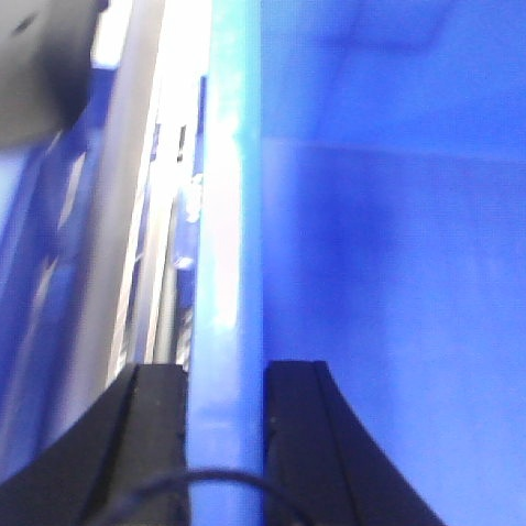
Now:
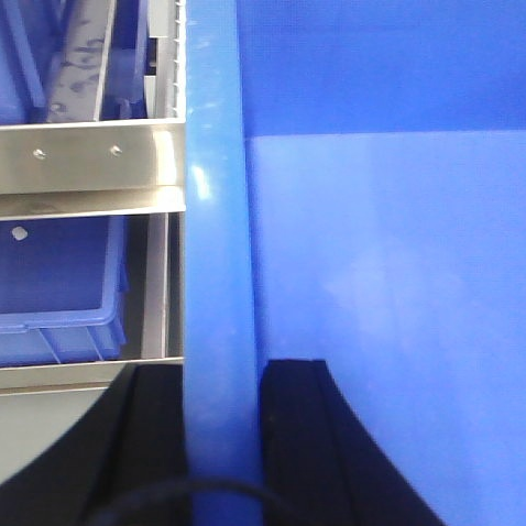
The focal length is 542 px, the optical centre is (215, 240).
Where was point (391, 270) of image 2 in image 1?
[449, 311]
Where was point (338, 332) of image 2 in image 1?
[390, 372]
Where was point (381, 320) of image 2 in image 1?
[434, 363]
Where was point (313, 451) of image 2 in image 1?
on the gripper
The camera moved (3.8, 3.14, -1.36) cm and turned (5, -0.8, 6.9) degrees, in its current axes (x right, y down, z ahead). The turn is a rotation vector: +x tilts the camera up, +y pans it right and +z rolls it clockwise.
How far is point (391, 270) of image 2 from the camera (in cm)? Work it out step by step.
Same point in image 1: (449, 311)
Lens distortion: small
Without the rotation = (449, 311) rotated by (-5, 0.8, -6.9) degrees = (471, 330)
Disparity in x = 471 − 391 = 80 px
Pixels from centre = 471 − 215 = 256 px
Depth = (focal length × move right − pixels from centre × move ahead) ÷ disparity = (542 × 3.8 − 256 × (-1.36)) ÷ 80 = (2059.6 − (-348.16)) ÷ 80 = 2407.76 ÷ 80 = 30.1 cm
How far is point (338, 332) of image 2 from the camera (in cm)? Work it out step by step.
Same point in image 1: (390, 372)
Lens distortion: small
Without the rotation = (390, 372) rotated by (-5, 0.8, -6.9) degrees = (421, 401)
Disparity in x = 421 − 338 = 83 px
Pixels from centre = 421 − 215 = 206 px
Depth = (focal length × move right − pixels from centre × move ahead) ÷ disparity = (542 × 3.8 − 206 × (-1.36)) ÷ 83 = (2059.6 − (-280.16)) ÷ 83 = 2339.76 ÷ 83 = 28.2 cm
